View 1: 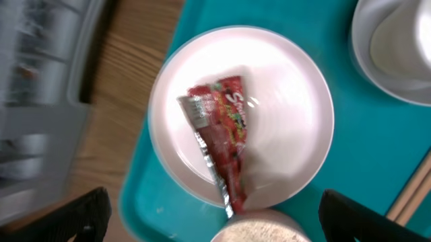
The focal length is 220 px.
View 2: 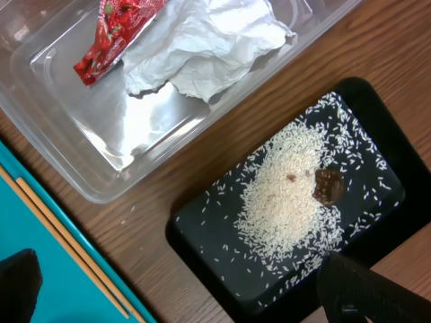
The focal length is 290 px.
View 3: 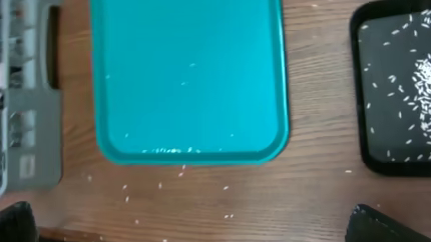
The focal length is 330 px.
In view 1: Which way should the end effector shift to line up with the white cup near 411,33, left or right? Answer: Right.
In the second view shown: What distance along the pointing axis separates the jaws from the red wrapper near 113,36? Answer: About 24.1 cm.
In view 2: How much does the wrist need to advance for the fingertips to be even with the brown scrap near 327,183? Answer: About 23.1 cm.
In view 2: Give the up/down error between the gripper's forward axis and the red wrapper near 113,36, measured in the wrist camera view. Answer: 6.3 cm up.
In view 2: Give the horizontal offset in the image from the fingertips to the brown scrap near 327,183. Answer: 17.7 cm to the right.
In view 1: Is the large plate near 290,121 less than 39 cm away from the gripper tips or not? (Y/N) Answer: Y.
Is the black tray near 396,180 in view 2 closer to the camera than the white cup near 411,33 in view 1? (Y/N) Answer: N.
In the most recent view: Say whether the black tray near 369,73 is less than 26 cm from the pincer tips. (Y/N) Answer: N.
